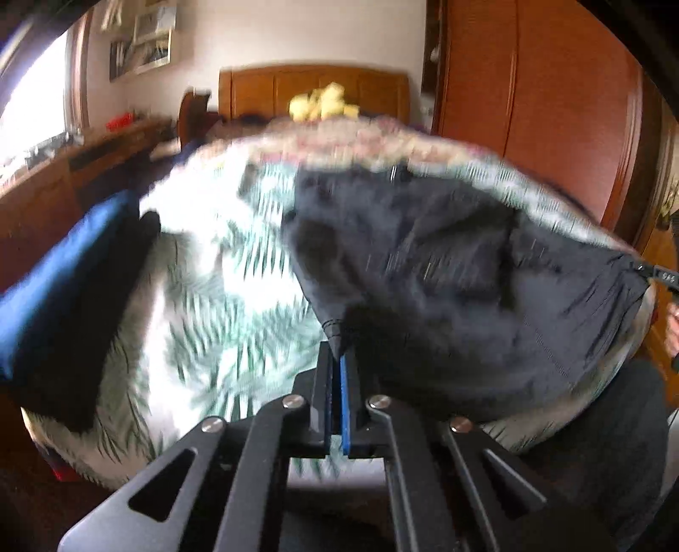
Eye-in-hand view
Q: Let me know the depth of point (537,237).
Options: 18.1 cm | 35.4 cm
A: 35.4 cm
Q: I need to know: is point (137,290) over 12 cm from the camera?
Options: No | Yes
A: Yes
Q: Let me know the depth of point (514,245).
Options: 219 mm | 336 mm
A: 336 mm
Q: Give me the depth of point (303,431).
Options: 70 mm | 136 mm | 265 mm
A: 70 mm
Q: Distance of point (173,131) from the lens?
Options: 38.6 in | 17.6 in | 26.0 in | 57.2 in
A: 57.2 in
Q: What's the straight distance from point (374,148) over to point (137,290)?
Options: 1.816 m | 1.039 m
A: 1.039 m
